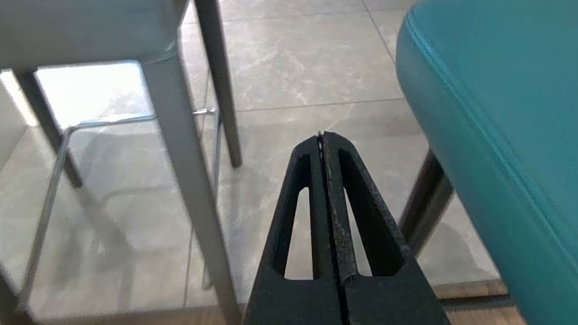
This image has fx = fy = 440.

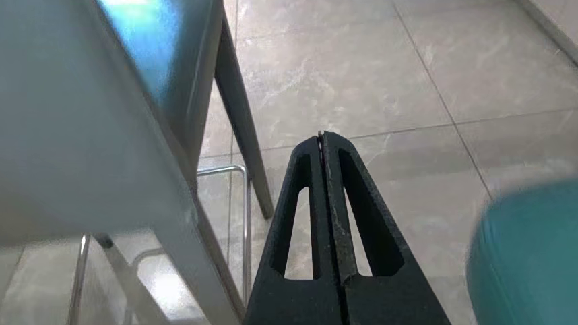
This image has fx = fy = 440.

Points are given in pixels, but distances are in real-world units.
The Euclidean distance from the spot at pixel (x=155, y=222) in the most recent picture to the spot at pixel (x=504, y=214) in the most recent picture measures 9.9 inches.
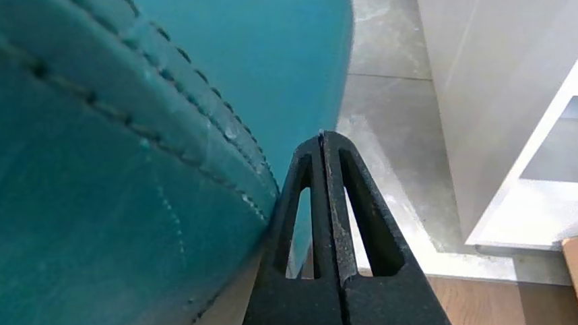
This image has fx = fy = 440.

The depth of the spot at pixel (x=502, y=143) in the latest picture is 27.4 inches.
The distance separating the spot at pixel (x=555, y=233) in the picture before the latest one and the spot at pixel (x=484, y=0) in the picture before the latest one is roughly 61.8 inches.
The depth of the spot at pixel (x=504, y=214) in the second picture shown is 9.8 inches.
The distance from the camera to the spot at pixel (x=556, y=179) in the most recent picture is 33.9 inches.
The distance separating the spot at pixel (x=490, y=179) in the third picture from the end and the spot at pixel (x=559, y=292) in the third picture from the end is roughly 2.5 inches.
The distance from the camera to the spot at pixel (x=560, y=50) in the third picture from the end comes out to 9.8 inches.
